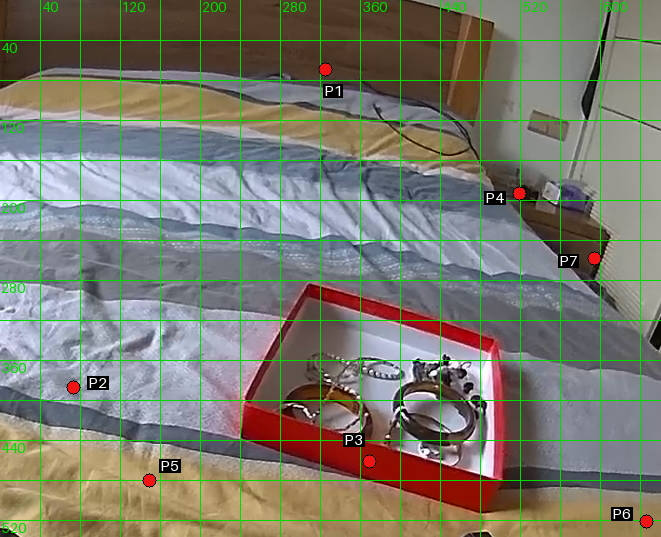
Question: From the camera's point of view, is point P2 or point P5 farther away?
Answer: Point P2 is farther.

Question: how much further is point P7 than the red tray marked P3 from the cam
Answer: The gap is 1.47 meters.

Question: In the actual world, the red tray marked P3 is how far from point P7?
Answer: About 1.74 meters, straight-line.

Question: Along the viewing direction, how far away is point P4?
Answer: 1.91 meters from the camera.

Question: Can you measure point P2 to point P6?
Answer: Somewhere around 0.50 meters.

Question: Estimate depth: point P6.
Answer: Maybe 0.40 meters.

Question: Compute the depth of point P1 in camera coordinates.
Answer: I'd say 1.88 meters.

